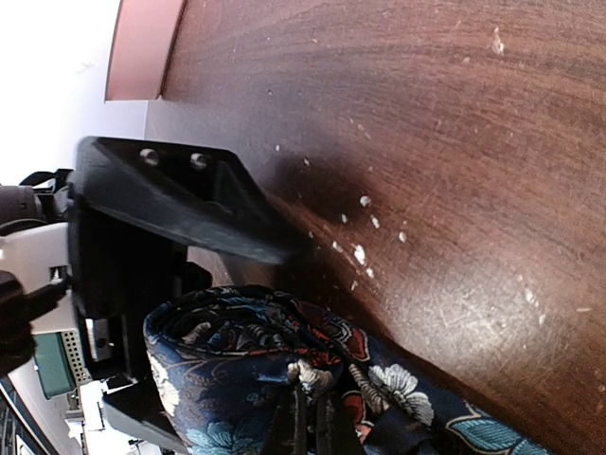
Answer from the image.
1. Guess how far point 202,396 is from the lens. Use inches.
3.0 in
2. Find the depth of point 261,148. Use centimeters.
14.1 cm
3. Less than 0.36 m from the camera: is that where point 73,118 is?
No
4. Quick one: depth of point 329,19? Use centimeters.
9.8 cm
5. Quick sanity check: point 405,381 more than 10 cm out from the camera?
No
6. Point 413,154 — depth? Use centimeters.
7.5 cm
